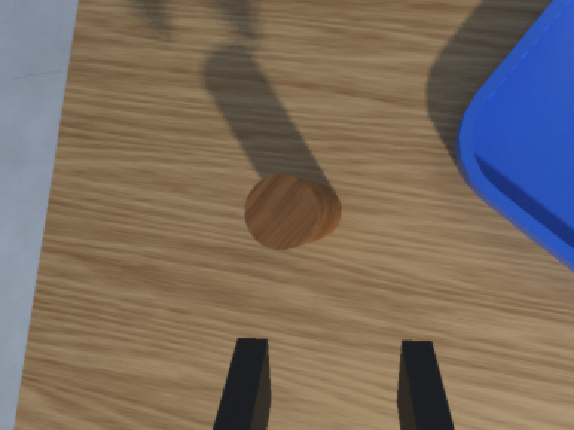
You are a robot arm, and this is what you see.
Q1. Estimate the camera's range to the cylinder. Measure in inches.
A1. Approximately 7.3 in.

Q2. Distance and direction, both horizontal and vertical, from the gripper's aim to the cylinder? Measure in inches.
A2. Left 0.7 in, up 0.3 in.

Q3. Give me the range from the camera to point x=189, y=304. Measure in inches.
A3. Approximately 10.1 in.

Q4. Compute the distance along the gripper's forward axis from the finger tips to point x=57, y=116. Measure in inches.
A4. Approximately 6.8 in.

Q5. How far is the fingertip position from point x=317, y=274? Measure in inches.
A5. Approximately 4.8 in.

